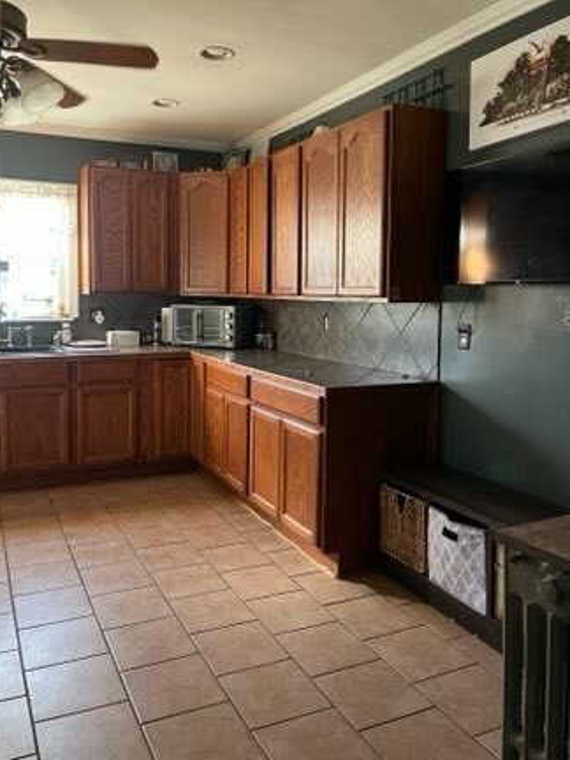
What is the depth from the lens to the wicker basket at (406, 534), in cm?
279.5
